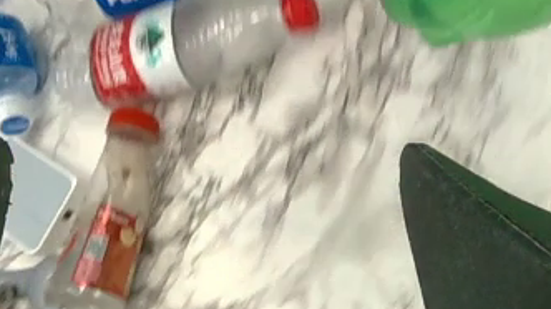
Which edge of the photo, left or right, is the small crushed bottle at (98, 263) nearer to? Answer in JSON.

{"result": "left"}

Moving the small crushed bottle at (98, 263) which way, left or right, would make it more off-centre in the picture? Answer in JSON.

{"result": "left"}

